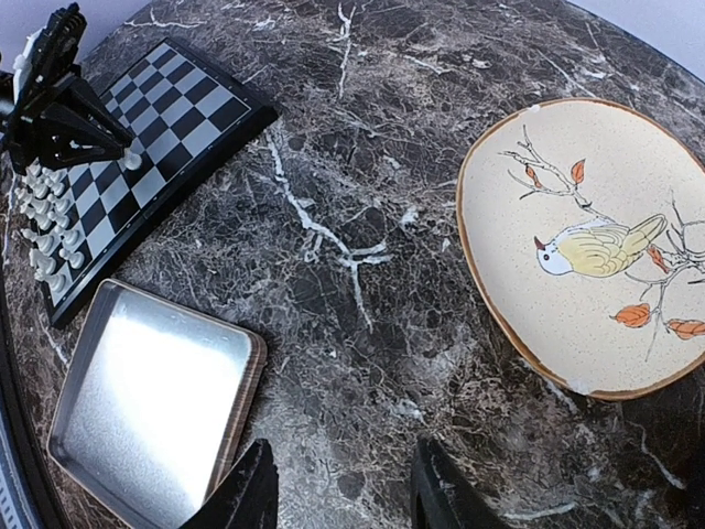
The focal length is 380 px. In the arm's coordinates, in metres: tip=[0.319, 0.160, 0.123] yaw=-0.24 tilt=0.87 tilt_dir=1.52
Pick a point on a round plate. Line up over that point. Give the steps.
Round plate: at (581, 197)
Spot straight below the gripper: (389, 436)
Offset right in the image ≈ 0.134 m
Offset up in the image ≈ 0.131 m
Image right, in the arm's axes = (cos(yaw), sin(yaw)) = (cos(-0.24), sin(-0.24)) = (0.971, -0.238)
Image up, in the arm's axes = (-sin(yaw), cos(yaw)) = (0.238, 0.971)
Move = offset right × image right + offset up × image up = 0.134 × (0.971, -0.238) + 0.131 × (0.238, 0.971) = (0.161, 0.095) m
New position = tip + move = (0.319, 0.160) + (0.161, 0.095) = (0.480, 0.255) m
Length of the move = √(0.161² + 0.095²) = 0.187 m
Lined up before moving (within 0.02 m)? 0.187 ≥ 0.02, so no
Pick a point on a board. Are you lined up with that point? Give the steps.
Board: at (192, 116)
Spot straight below the gripper: (389, 436)
Offset right in the image ≈ -0.166 m
Offset up in the image ≈ 0.265 m
Image right, in the arm's axes = (cos(yaw), sin(yaw)) = (cos(-0.24), sin(-0.24)) = (0.971, -0.238)
Image up, in the arm's axes = (-sin(yaw), cos(yaw)) = (0.238, 0.971)
Move = offset right × image right + offset up × image up = -0.166 × (0.971, -0.238) + 0.265 × (0.238, 0.971) = (-0.098, 0.297) m
New position = tip + move = (0.319, 0.160) + (-0.098, 0.297) = (0.221, 0.457) m
Length of the move = √((-0.098)² + 0.297²) = 0.313 m
Lined up (within 0.02 m)? 0.313 ≥ 0.02, so no
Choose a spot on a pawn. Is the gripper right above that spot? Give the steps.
Pawn: at (74, 258)
Spot straight below the gripper: (389, 436)
Offset right in the image ≈ -0.271 m
Offset up in the image ≈ 0.129 m
Image right, in the arm's axes = (cos(yaw), sin(yaw)) = (cos(-0.24), sin(-0.24)) = (0.971, -0.238)
Image up, in the arm's axes = (-sin(yaw), cos(yaw)) = (0.238, 0.971)
Move = offset right × image right + offset up × image up = -0.271 × (0.971, -0.238) + 0.129 × (0.238, 0.971) = (-0.232, 0.190) m
New position = tip + move = (0.319, 0.160) + (-0.232, 0.190) = (0.087, 0.350) m
Length of the move = √((-0.232)² + 0.190²) = 0.300 m
Lined up (within 0.02 m)? 0.300 ≥ 0.02, so no
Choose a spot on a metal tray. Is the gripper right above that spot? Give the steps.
Metal tray: at (158, 393)
Spot straight below the gripper: (389, 436)
Offset right in the image ≈ -0.163 m
Offset up in the image ≈ 0.021 m
Image right, in the arm's axes = (cos(yaw), sin(yaw)) = (cos(-0.24), sin(-0.24)) = (0.971, -0.238)
Image up, in the arm's axes = (-sin(yaw), cos(yaw)) = (0.238, 0.971)
Move = offset right × image right + offset up × image up = -0.163 × (0.971, -0.238) + 0.021 × (0.238, 0.971) = (-0.153, 0.059) m
New position = tip + move = (0.319, 0.160) + (-0.153, 0.059) = (0.166, 0.219) m
Length of the move = √((-0.153)² + 0.059²) = 0.164 m
Lined up (within 0.02 m)? 0.164 ≥ 0.02, so no
